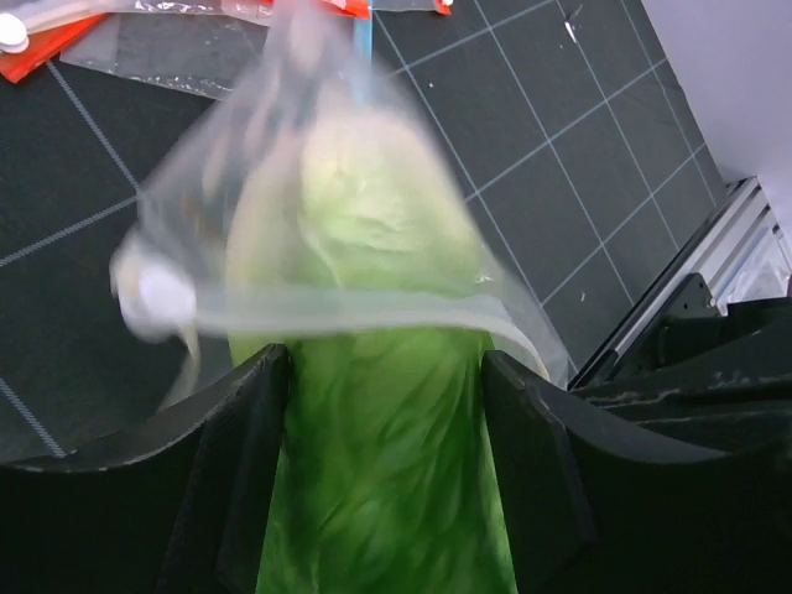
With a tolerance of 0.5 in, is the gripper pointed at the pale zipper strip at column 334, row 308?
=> no
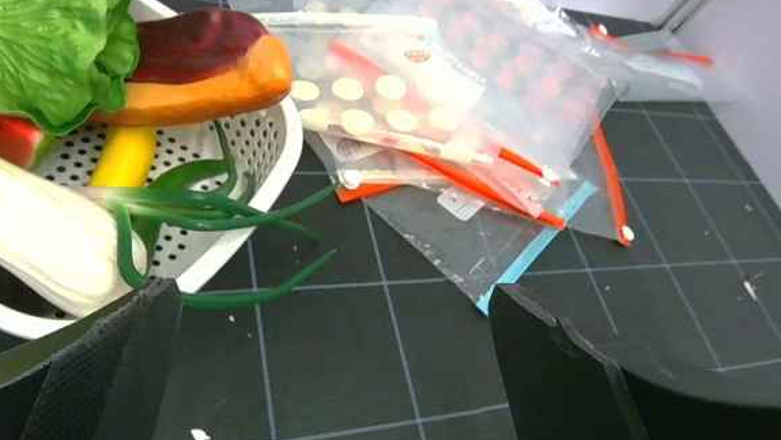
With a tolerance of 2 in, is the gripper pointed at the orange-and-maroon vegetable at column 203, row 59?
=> no
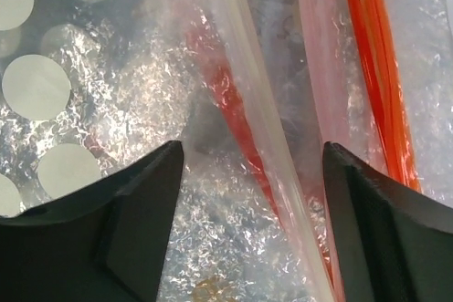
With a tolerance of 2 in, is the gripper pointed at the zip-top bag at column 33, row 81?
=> no
